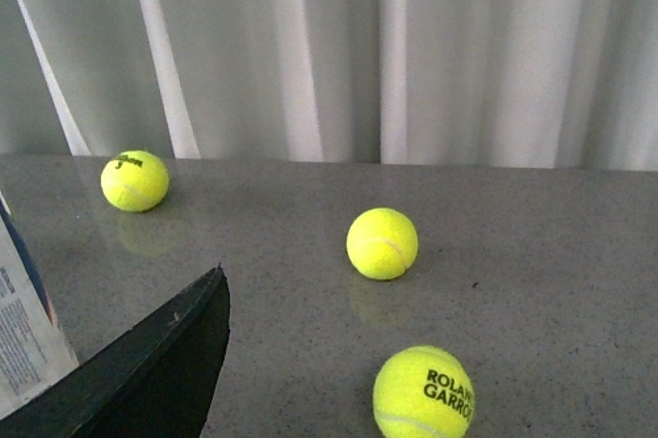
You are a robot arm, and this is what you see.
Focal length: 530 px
what sideways move puts the gripper in line with the can? -> Left by 225 mm
how about the tennis ball at pixel (423, 395), up or down from the gripper axis in the gripper cam? -> Down
how far is the tennis ball at pixel (423, 395) in front of gripper along the direction its pointing -> 136 mm
tcp to the can along the approach axis, how far -> 131 mm
